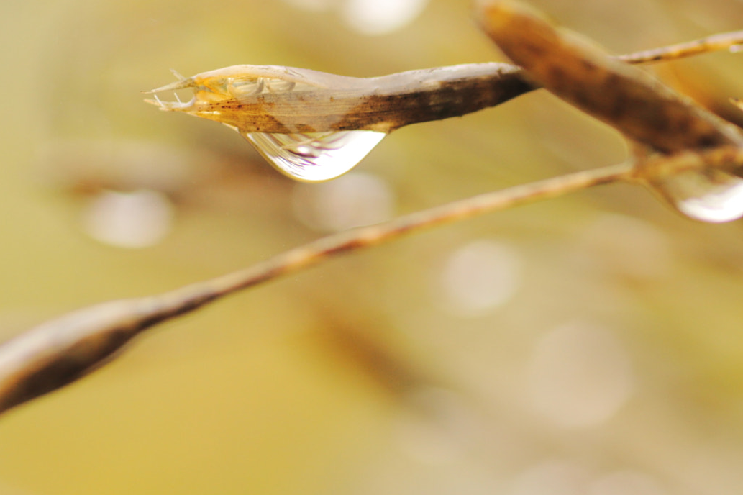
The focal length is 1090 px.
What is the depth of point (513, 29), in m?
0.03
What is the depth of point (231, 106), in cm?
3.3
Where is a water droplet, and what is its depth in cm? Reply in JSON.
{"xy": [315, 152], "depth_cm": 4.0}
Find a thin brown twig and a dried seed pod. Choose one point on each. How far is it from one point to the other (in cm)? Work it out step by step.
Thin brown twig: pixel (67, 363), depth: about 3.1 cm
Dried seed pod: pixel (340, 96), depth: about 3.2 cm
Gap in the image plane: about 1.1 cm
Depth gap = 3.2 - 3.1 = 0.1 cm
Straight-line distance = sqrt(gap in the image plane^2 + depth gap^2) = sqrt(1.1^2 + 0.1^2) = 1.1 cm
